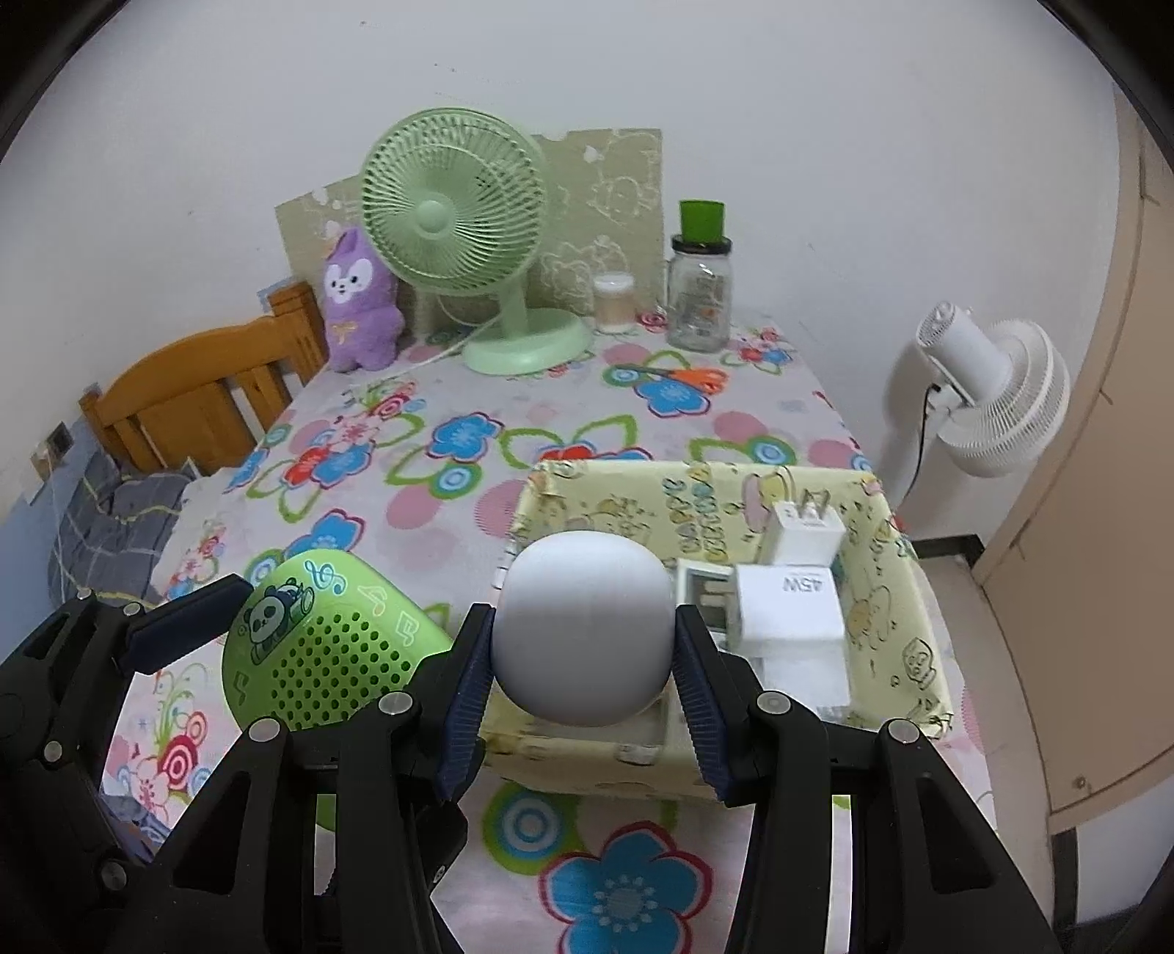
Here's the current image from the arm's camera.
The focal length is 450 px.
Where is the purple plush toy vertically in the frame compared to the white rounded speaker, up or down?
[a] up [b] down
a
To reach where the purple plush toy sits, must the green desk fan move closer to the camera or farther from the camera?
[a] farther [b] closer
a
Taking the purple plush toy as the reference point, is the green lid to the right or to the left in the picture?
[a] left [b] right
b
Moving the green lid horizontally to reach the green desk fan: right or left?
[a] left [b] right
a
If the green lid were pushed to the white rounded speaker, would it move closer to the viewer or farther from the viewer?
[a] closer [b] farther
a
